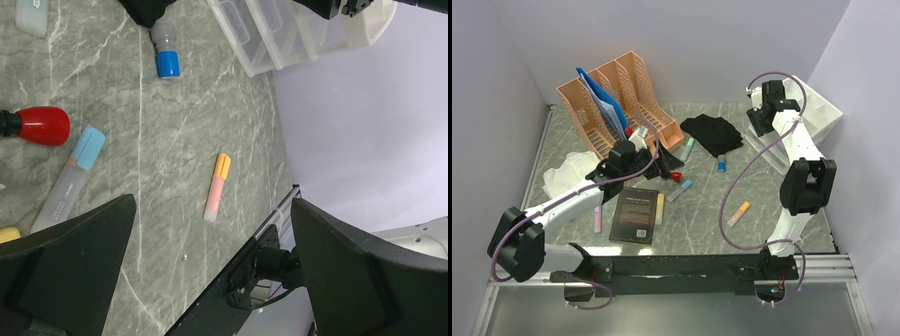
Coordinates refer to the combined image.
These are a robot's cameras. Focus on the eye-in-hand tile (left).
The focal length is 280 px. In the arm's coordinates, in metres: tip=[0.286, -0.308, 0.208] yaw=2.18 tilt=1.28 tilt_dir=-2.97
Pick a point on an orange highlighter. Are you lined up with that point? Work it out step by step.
Orange highlighter: pixel (214, 187)
Where the gripper would land, going straight down: (58, 204)
Offset right in the image ≈ 0.238 m
Offset up in the image ≈ 0.037 m
Image right, in the arm's axes = (cos(yaw), sin(yaw)) = (cos(2.18), sin(2.18)) = (-0.572, 0.820)
Image up, in the arm's axes = (-sin(yaw), cos(yaw)) = (-0.820, -0.572)
Move = offset right · image right + offset up · image up = 0.238 · (-0.572, 0.820) + 0.037 · (-0.820, -0.572) = (-0.166, 0.174) m
New position = tip + move = (0.286, -0.308) + (-0.166, 0.174) = (0.120, -0.134) m
Length of the move = √((-0.166)² + 0.174²) = 0.240 m
Lined up (within 0.02 m)? 0.240 ≥ 0.02, so no
